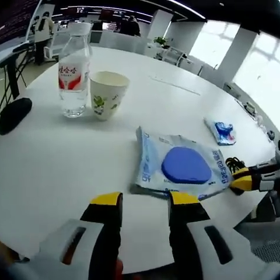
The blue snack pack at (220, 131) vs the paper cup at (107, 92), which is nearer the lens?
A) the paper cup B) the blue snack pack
A
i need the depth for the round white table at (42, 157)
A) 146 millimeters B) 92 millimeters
A
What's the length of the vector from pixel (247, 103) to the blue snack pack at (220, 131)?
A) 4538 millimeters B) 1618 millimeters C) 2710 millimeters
B
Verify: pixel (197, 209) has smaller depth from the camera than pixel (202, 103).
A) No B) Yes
B
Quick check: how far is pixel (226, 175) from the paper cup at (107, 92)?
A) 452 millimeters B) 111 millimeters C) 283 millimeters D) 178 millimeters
C
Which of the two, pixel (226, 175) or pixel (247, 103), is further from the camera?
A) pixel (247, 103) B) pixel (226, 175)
A
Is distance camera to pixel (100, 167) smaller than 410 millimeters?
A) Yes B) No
A
